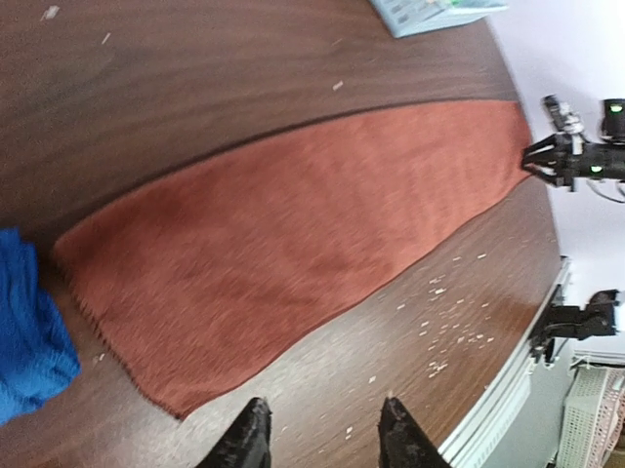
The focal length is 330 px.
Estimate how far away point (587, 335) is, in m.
0.439
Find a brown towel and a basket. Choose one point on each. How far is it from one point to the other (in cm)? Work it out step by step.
Brown towel: pixel (211, 267), depth ≈ 20.6 cm
Basket: pixel (406, 17), depth ≈ 30.2 cm
Gap across the image ≈ 31.9 cm
Depth gap = 30.2 - 20.6 = 9.6 cm
Distance = √(gap across the image² + depth gap²) = √(31.9² + 9.6²) = 33.3 cm
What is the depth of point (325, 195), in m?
0.260
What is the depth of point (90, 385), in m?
0.155
